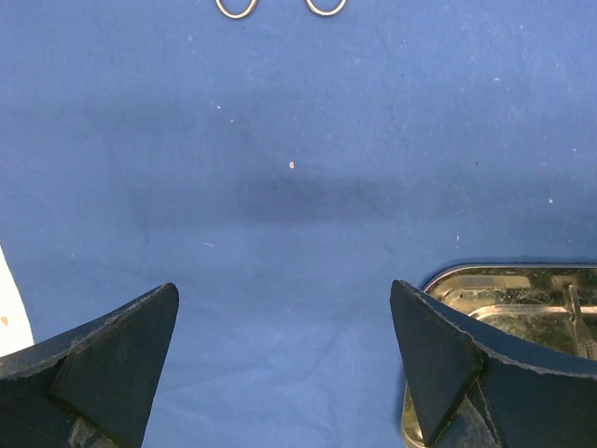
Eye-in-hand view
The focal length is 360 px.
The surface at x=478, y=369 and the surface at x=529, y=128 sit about 181 millimetres from each other.
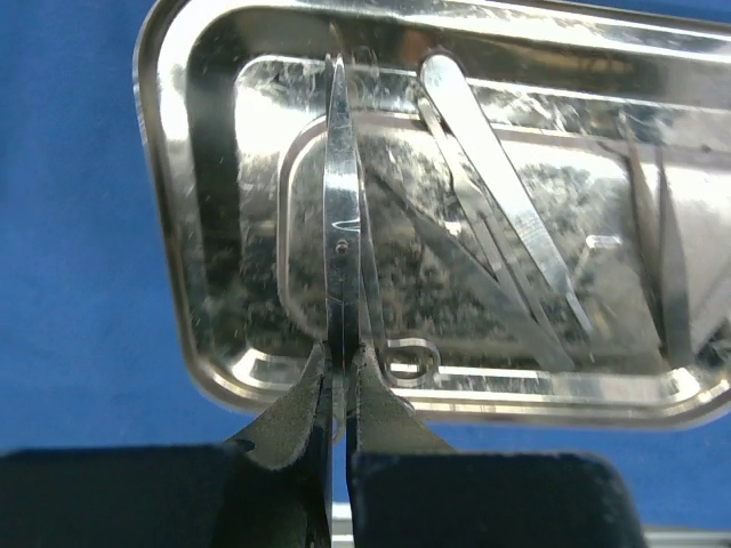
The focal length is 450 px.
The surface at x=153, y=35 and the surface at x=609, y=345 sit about 199 millimetres from each other.
